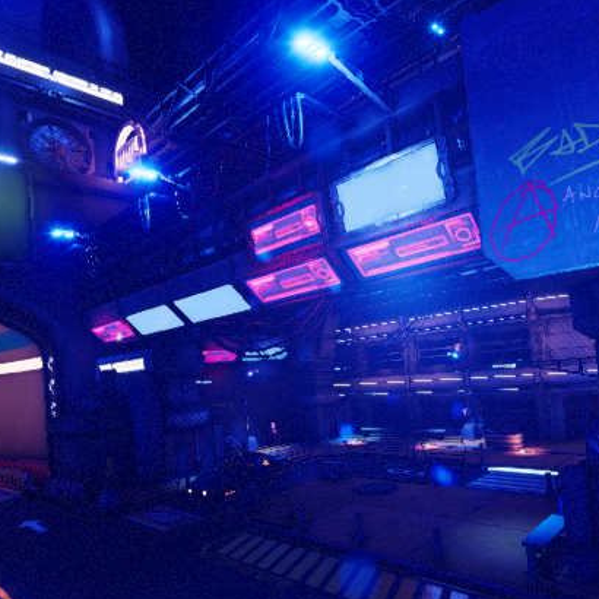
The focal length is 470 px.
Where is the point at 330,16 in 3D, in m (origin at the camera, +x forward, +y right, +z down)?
(22.34, 1.55, -12.44)

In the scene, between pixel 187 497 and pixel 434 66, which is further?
pixel 187 497

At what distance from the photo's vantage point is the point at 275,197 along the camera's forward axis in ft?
55.0

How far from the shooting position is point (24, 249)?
26936 millimetres

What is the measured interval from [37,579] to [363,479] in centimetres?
1397

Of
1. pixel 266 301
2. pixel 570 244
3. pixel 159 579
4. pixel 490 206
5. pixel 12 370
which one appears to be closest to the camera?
pixel 570 244

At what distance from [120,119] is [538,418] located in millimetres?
34115

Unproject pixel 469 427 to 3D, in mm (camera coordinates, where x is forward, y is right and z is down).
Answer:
(30365, 11723, 8838)

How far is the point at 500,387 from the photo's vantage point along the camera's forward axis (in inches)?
1179

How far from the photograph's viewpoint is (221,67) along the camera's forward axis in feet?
89.7

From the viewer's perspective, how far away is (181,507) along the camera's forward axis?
21.9m

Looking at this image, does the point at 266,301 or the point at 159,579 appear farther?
the point at 266,301

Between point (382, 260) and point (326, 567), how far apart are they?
9.38 m

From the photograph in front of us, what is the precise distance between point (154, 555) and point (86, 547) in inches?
141

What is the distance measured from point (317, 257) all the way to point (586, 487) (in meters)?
9.80

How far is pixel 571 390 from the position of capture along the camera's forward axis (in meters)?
26.9

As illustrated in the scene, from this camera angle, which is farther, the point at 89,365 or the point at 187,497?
the point at 89,365

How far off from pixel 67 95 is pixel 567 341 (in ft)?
113

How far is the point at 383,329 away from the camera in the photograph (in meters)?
36.9

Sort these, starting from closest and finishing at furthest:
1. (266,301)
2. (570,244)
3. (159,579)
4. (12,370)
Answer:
(570,244) < (159,579) < (266,301) < (12,370)

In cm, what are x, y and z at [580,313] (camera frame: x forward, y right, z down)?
(1144, 725, 38)

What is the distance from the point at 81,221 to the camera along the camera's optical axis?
2992 centimetres

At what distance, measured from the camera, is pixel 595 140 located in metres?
8.95
